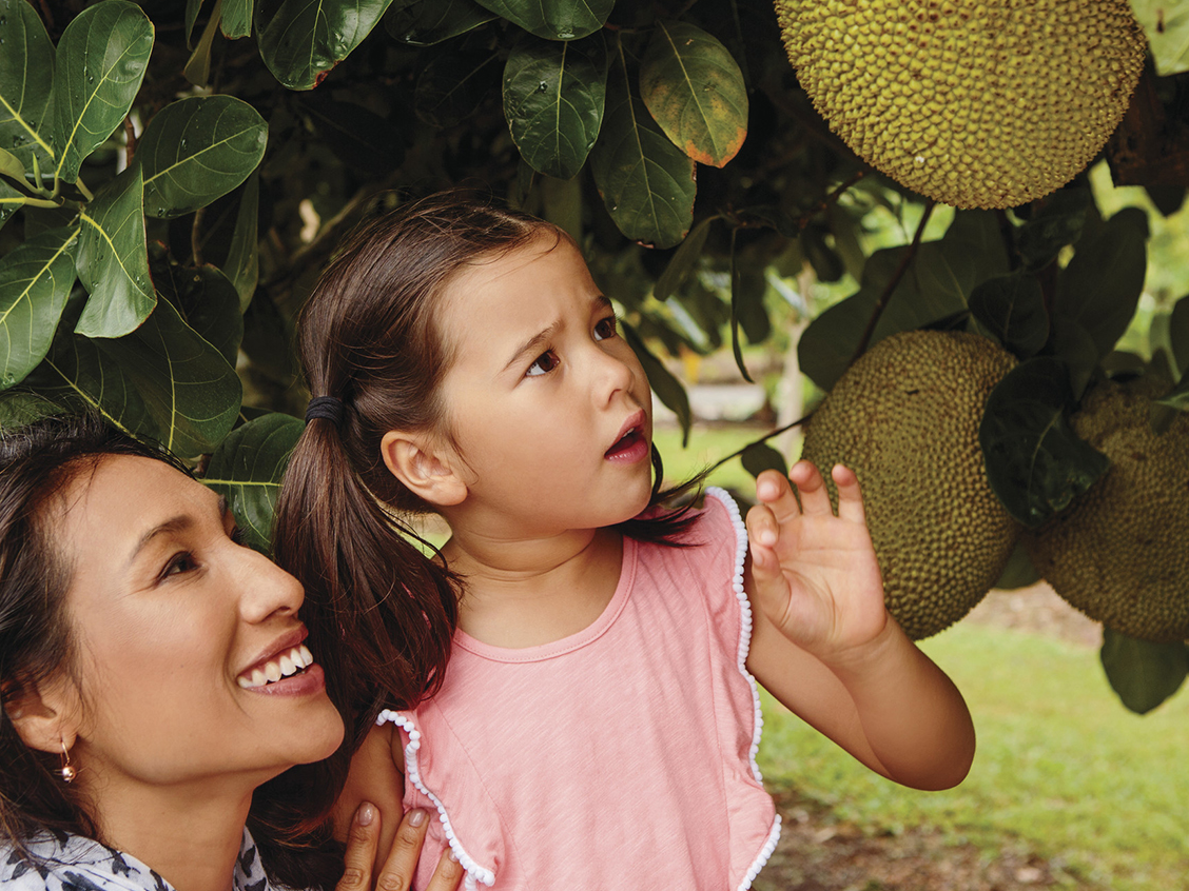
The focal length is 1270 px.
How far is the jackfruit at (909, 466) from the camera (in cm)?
118.8
